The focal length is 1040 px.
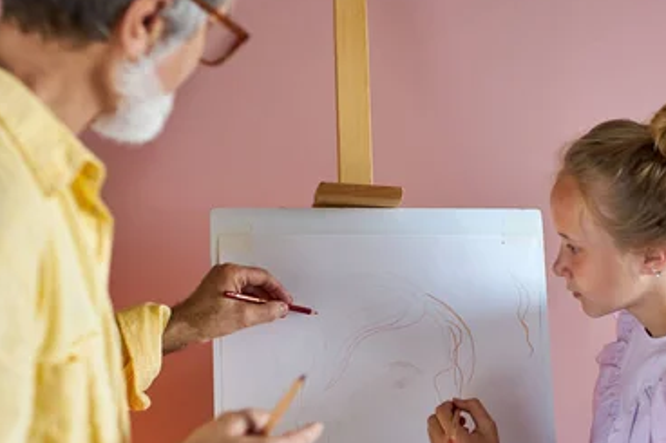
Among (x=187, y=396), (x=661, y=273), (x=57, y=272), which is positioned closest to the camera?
(x=57, y=272)

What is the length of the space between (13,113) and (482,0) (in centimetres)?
113

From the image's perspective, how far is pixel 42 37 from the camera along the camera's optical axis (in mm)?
910

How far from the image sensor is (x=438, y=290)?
1.50m

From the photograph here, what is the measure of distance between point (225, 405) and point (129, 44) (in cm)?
64

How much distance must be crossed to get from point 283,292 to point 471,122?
0.56 meters

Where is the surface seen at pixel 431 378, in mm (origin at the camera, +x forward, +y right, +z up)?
(1472, 141, -225)

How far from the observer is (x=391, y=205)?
4.88ft

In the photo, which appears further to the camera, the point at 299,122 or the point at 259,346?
the point at 299,122

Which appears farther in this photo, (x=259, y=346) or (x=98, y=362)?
(x=259, y=346)

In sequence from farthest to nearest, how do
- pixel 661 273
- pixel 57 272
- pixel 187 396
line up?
pixel 187 396 → pixel 661 273 → pixel 57 272

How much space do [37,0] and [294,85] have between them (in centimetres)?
90

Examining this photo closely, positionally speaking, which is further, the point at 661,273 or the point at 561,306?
the point at 561,306

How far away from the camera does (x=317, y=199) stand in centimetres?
148

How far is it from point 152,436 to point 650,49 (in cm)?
110

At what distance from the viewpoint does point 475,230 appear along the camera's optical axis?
1527mm

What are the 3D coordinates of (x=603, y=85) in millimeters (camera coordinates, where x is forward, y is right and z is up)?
(1848, 484, 243)

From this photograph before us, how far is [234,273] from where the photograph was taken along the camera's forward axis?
142 cm

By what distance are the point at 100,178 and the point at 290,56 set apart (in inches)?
34.2

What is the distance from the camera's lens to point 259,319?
55.6 inches

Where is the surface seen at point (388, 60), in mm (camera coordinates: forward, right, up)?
(1792, 95, 275)

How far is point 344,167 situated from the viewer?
59.8 inches

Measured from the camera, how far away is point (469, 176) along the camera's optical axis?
180 cm
